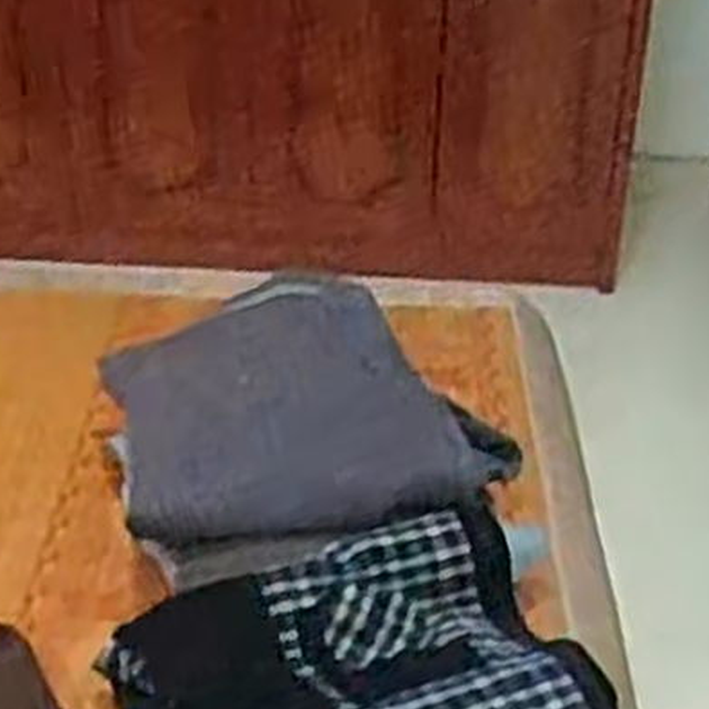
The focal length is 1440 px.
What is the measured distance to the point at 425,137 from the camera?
7.498ft

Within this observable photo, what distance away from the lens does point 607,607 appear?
4.008 ft

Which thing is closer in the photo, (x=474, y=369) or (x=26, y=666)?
(x=26, y=666)

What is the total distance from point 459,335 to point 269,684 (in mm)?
651

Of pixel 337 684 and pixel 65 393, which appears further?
pixel 65 393

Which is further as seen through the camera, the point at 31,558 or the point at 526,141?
the point at 526,141

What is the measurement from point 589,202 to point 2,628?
1.506 m

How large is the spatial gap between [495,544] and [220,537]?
0.199 meters

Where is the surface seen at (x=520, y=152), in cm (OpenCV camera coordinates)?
(27.0, -32.5, 235.4)

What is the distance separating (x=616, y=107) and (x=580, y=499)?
1056 mm

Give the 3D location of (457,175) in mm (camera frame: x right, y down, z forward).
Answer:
(168, -285, 2345)

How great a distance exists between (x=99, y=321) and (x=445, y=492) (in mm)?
569

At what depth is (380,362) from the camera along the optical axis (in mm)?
1147

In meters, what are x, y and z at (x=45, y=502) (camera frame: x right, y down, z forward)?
(-0.262, 0.127, 1.239)

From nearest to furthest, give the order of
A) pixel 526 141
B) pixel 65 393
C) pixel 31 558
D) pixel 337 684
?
pixel 337 684, pixel 31 558, pixel 65 393, pixel 526 141

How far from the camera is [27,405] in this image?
4.474ft

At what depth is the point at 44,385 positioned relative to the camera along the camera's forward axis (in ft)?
4.557

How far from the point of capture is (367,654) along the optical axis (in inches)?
37.85

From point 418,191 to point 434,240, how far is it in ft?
0.323

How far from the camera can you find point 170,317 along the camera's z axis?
1457 mm

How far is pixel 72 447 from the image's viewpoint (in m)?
1.320

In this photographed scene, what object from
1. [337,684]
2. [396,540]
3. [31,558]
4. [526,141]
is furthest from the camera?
[526,141]

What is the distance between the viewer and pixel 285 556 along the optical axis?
3.310 feet
